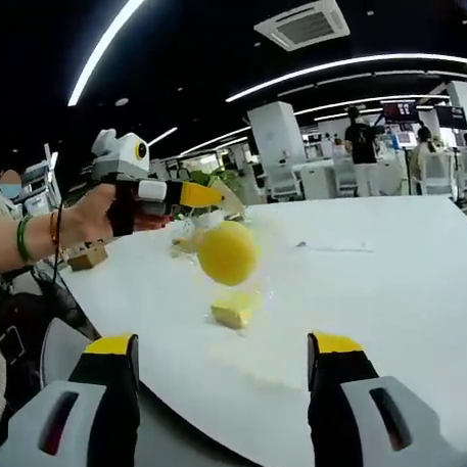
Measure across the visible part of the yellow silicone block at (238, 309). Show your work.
True size ≈ 9.0 cm
Endpoints: (211, 306), (253, 312)
Size in the image = √((253 - 211)² + (312 - 306)²) = 42 px
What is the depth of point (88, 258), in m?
1.163
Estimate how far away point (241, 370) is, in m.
0.314
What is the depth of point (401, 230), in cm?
53.9
